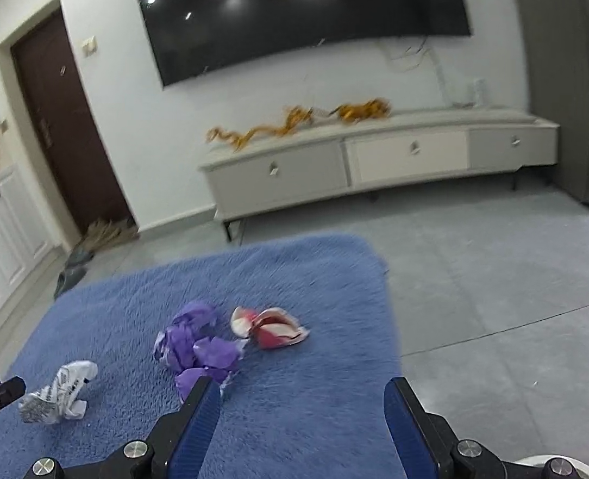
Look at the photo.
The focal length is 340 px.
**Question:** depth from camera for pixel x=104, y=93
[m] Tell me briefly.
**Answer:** The depth of pixel x=104, y=93 is 1.49 meters.

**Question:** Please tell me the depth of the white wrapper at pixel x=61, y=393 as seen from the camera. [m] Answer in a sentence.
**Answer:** From the lens, the white wrapper at pixel x=61, y=393 is about 0.26 meters away.

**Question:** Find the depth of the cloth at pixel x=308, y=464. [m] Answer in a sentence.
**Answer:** From the look of it, the cloth at pixel x=308, y=464 is 0.19 meters from the camera.

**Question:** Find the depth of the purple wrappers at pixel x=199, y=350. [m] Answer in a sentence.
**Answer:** The purple wrappers at pixel x=199, y=350 appear at a camera distance of 0.28 meters.

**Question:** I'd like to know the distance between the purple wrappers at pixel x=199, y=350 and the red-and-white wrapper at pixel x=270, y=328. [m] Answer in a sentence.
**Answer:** Measured in 3D, the distance from the purple wrappers at pixel x=199, y=350 to the red-and-white wrapper at pixel x=270, y=328 is 0.07 meters.

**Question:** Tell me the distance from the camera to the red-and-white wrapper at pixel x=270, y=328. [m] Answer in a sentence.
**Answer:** Looking through the camera, the red-and-white wrapper at pixel x=270, y=328 is about 0.29 meters away.

